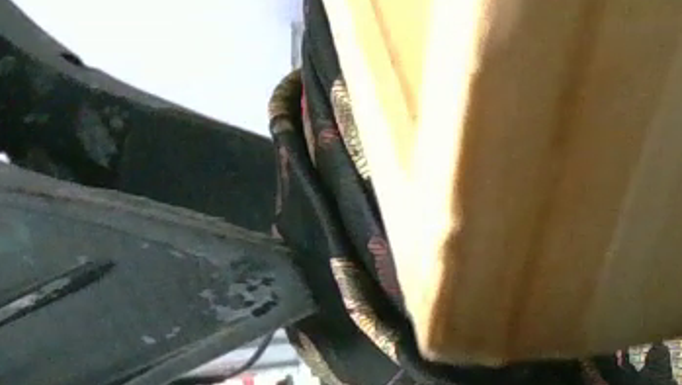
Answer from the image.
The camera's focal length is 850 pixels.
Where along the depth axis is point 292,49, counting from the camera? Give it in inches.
23.0

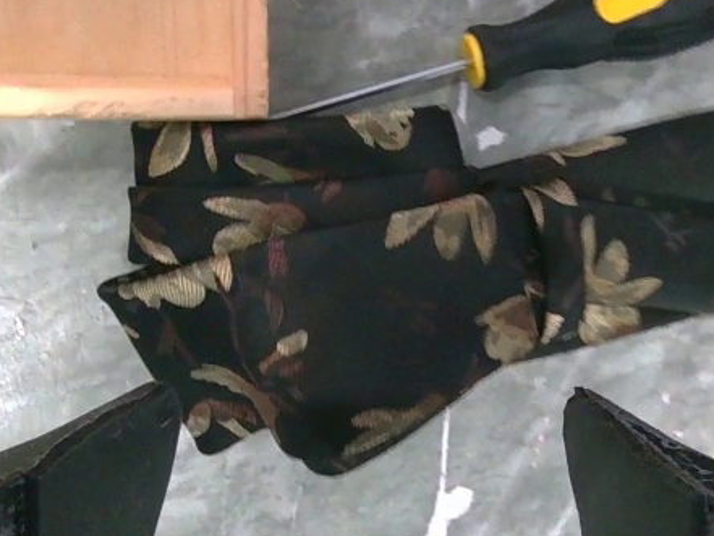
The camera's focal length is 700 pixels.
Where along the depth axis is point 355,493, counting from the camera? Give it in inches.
9.1

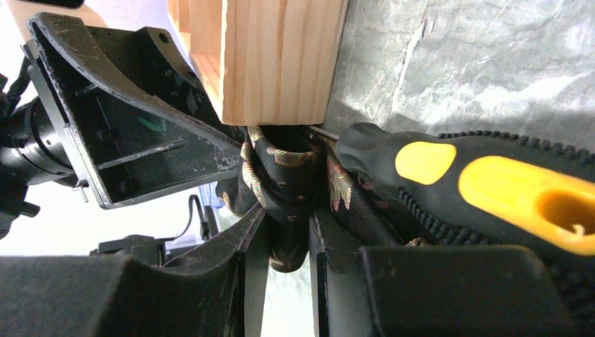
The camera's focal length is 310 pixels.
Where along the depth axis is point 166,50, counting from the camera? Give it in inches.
7.9

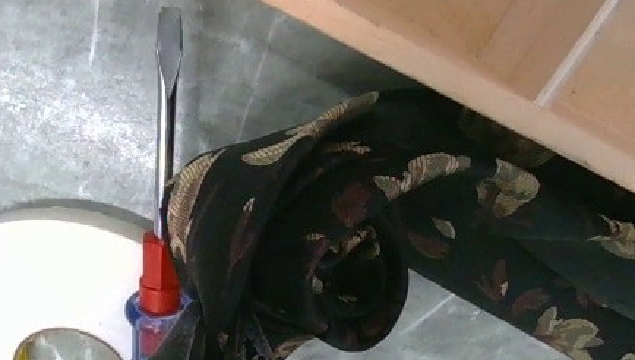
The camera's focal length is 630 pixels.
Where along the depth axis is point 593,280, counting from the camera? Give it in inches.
7.7

